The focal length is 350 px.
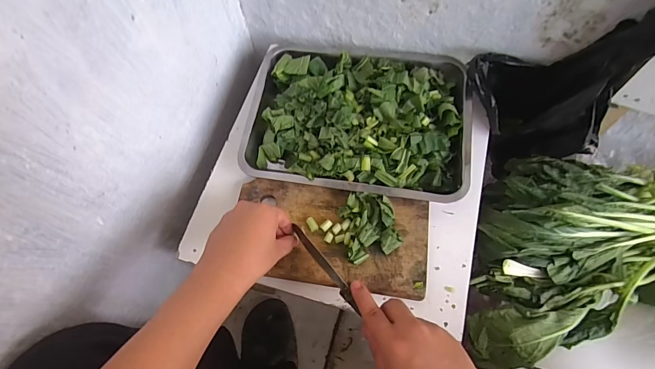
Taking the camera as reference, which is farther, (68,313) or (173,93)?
(173,93)

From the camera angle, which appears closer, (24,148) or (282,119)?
(24,148)

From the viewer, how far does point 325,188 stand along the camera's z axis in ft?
1.737

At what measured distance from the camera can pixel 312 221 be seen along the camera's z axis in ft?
1.668

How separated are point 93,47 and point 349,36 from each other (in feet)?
1.290

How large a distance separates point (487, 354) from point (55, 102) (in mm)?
616

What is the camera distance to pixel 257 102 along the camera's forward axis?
0.570m

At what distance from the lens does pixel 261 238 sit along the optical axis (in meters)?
0.403

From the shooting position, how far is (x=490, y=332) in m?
0.516

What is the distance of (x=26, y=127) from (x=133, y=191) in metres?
0.169

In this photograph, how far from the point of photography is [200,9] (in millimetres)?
513

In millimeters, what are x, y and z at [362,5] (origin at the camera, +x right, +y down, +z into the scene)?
(55, -278, 546)

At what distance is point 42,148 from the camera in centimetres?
33.4

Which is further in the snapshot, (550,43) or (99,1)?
(550,43)

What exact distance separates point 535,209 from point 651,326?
0.214 metres

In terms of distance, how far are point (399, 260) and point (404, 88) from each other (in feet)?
0.861

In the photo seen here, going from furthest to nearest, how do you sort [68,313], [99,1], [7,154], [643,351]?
[643,351] → [68,313] → [99,1] → [7,154]

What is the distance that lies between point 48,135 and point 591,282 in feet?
2.277

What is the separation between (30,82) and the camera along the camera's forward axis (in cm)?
30.7

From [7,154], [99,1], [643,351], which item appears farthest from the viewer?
[643,351]

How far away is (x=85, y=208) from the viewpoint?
403mm

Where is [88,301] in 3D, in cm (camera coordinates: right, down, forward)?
(-30.1, 14.7, 44.1)

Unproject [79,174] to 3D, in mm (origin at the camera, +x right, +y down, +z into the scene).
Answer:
(-269, -11, 381)
